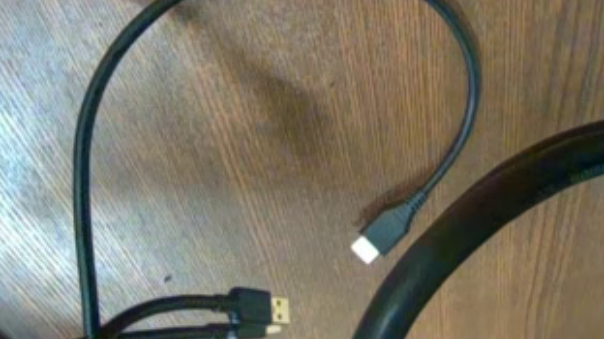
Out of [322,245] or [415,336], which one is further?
[415,336]

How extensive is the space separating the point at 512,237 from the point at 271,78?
21.6 centimetres

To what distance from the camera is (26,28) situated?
240mm

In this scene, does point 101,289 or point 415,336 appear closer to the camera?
point 101,289

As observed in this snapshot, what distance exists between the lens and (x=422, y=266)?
0.08 meters

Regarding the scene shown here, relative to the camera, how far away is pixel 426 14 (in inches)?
10.93

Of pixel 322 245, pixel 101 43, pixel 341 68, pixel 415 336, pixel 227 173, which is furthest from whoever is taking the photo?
pixel 415 336

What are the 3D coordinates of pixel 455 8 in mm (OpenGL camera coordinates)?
(70, 73, -279)

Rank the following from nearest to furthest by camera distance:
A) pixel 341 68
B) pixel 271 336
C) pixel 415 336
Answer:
pixel 341 68 < pixel 271 336 < pixel 415 336

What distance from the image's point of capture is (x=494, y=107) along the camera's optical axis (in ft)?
1.07

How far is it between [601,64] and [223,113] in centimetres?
20.2

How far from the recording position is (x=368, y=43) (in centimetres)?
28.1

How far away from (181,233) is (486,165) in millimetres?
173

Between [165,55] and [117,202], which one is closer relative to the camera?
[165,55]

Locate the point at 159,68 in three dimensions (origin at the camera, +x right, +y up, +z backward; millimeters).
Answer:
(-58, 41, -265)

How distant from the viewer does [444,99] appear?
0.31m

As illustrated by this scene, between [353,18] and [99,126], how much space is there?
0.386ft

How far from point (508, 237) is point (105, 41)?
10.99 inches

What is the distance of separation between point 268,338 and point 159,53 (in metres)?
0.22

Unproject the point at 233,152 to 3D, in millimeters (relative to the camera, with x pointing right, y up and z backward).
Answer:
(-32, 8, -303)

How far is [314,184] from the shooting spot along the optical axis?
0.33m

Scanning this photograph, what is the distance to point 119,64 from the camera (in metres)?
0.26

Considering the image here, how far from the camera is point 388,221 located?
347mm
